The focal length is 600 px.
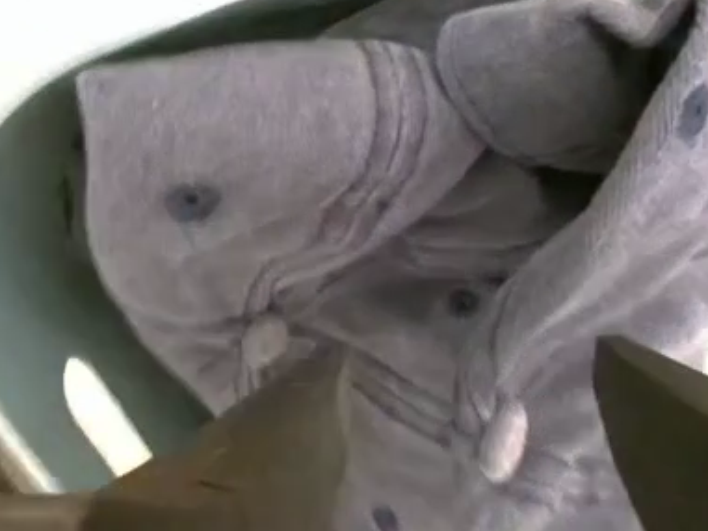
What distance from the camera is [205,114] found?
106 mm

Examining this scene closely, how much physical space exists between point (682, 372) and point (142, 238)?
9.5cm

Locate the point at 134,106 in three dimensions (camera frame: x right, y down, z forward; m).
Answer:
(-0.037, -0.027, 0.105)

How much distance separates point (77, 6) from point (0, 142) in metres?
0.134

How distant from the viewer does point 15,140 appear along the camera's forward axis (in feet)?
0.362

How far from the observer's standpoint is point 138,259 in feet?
0.389

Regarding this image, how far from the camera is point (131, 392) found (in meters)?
0.156

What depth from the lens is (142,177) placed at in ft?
0.362

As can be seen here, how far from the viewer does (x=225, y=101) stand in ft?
0.348

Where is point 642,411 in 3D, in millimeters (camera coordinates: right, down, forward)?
(42, 21, 84)

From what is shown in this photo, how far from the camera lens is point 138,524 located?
0.144 feet

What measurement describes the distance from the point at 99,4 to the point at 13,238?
0.411 feet

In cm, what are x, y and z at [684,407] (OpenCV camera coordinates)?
(4.2, 1.8, 7.3)

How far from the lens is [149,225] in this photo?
0.115 meters

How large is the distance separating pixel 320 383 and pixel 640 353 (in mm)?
50

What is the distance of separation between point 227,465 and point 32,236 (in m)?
0.092

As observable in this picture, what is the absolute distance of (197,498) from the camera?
58 millimetres

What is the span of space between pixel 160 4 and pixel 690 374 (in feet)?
0.701
